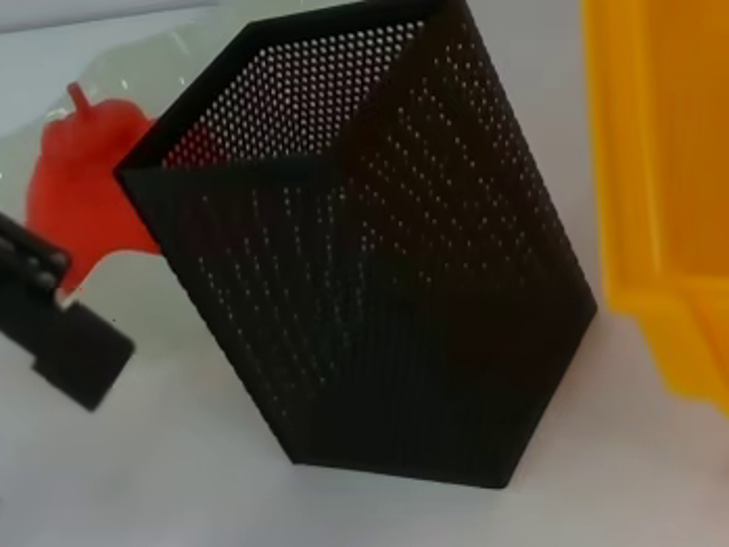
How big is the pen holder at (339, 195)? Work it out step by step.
Real span ~ 13.9 cm
Opposite edges: (262, 21), (461, 481)
Span in pixels = sqrt((461 - 262)**2 + (481 - 21)**2) = 501 px
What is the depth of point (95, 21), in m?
0.868
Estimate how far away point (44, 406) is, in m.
0.475
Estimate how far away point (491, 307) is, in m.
0.328
